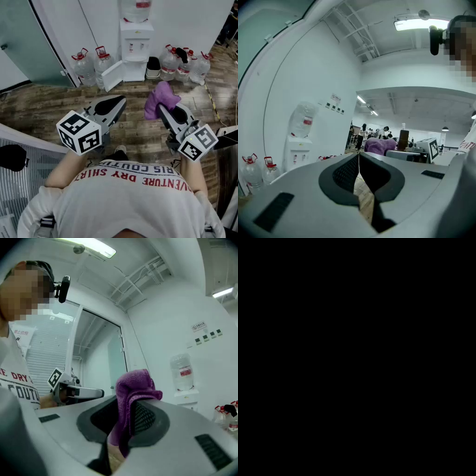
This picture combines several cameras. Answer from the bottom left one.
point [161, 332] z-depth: 1.069 m.
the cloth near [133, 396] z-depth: 0.079 m.
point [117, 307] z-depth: 1.670 m.
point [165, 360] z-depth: 0.964 m.
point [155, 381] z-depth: 1.036 m.
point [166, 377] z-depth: 0.921 m.
